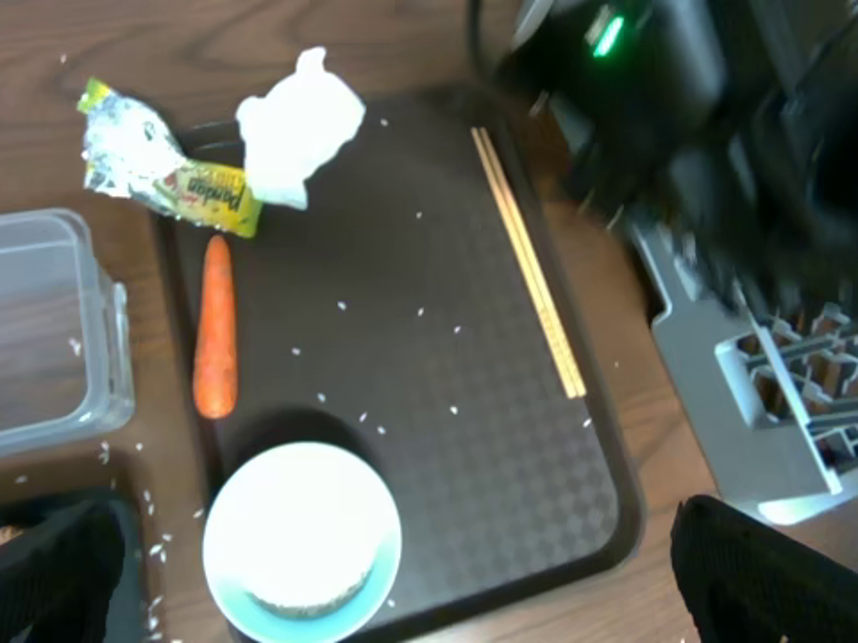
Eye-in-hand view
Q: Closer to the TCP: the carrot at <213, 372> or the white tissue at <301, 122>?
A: carrot
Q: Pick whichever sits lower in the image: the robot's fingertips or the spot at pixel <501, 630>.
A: the spot at pixel <501, 630>
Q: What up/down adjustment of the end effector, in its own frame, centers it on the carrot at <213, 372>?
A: down 13.1 cm
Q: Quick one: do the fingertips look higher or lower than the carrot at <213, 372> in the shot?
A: lower
